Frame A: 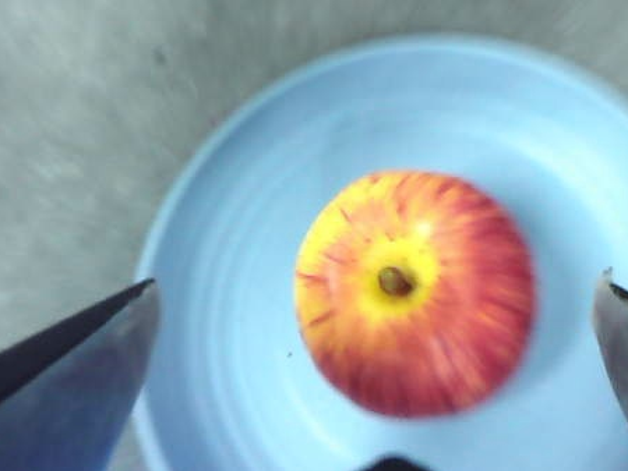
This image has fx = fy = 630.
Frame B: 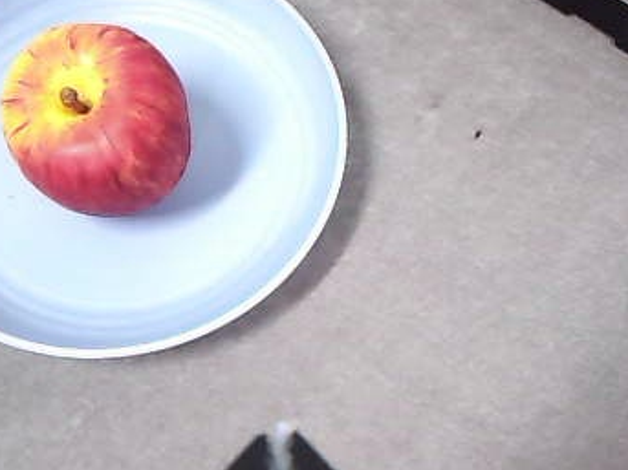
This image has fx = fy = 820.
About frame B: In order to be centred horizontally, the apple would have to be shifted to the right.
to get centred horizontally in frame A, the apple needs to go left.
